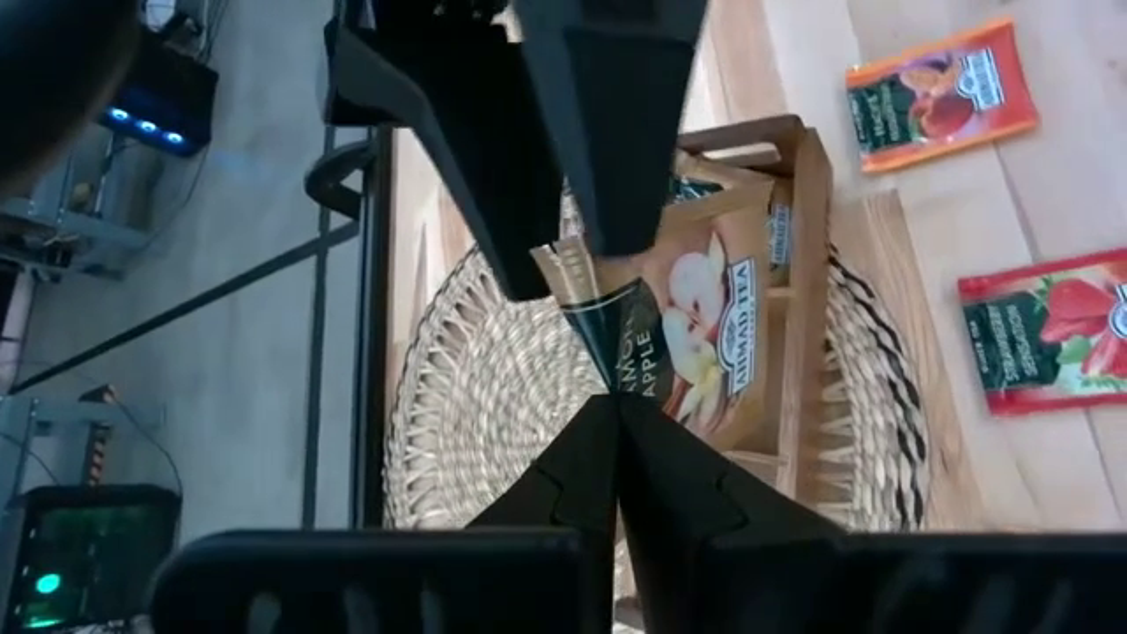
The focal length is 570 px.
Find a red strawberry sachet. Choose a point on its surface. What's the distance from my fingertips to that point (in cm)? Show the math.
Where the fingertips would meet: pixel (619, 422), depth: about 11.0 cm
Red strawberry sachet: pixel (1043, 309), depth: about 24.9 cm
Ahead = object depth - fingertip depth = 24.9 - 11.0 = 13.9 cm
Right of the fingertips: about 20.0 cm
Down from the fingertips: about -2.5 cm
Straight-line distance = sqrt(ahead^2 + right^2 + down^2) = sqrt(13.9^2 + 20.0^2 + (-2.5)^2) = 24.5 cm
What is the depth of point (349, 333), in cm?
190.8
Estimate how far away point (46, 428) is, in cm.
242.6
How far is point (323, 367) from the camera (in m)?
1.959
